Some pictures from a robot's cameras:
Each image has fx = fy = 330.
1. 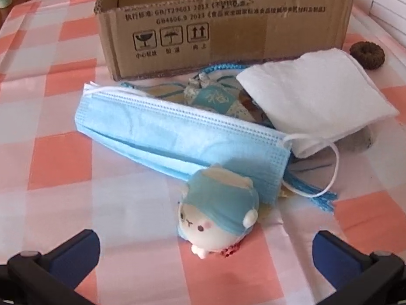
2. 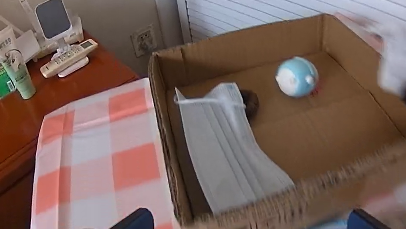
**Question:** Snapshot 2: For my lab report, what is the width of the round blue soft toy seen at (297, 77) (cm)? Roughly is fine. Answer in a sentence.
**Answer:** Side to side, the width of the round blue soft toy seen at (297, 77) is about 5 cm.

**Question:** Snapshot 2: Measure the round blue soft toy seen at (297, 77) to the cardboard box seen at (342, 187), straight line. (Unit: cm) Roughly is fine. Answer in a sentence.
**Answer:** The estimated distance from the cardboard box seen at (342, 187) to the round blue soft toy seen at (297, 77) is 16 cm.

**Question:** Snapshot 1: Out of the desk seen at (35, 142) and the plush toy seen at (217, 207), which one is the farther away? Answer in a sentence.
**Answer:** Between the desk seen at (35, 142) and the plush toy seen at (217, 207), the more distant from the lens is the desk.

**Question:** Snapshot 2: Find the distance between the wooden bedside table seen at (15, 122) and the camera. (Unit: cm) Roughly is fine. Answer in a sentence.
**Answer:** The wooden bedside table seen at (15, 122) sits 51 cm from the camera.

